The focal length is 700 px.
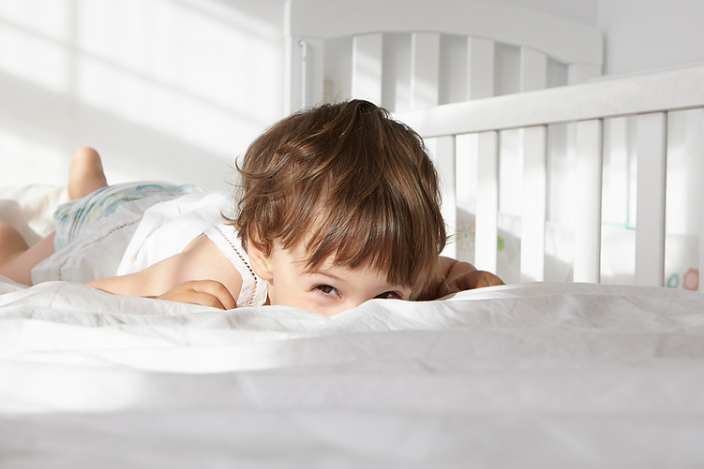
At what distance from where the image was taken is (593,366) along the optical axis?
1.18 ft

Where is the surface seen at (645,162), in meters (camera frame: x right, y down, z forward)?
(0.37, -0.09, 0.89)

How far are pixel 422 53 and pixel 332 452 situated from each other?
1640 mm

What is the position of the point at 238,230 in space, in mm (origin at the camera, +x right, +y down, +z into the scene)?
(-146, -5, 894)

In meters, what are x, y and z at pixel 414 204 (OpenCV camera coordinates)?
(0.07, -0.03, 0.77)

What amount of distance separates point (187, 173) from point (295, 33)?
0.44m

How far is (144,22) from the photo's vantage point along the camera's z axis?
1689 millimetres

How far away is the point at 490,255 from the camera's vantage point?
116 cm

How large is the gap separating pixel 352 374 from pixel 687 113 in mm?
1665

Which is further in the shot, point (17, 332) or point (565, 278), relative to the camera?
point (565, 278)

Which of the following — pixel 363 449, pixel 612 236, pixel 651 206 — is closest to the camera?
pixel 363 449

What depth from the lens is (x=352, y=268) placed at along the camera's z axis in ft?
2.42

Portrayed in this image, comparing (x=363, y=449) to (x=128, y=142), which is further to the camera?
(x=128, y=142)

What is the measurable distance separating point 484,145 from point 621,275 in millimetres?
584

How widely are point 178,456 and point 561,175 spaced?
1927 millimetres

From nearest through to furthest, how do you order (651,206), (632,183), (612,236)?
(651,206) < (612,236) < (632,183)

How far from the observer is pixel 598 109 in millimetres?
944

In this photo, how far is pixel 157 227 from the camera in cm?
120

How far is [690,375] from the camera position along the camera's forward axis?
13.4 inches

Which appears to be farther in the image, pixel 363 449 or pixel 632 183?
pixel 632 183

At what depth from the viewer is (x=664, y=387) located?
330 millimetres

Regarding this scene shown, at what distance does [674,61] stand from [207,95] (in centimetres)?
122

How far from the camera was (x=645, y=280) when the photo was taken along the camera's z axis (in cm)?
90
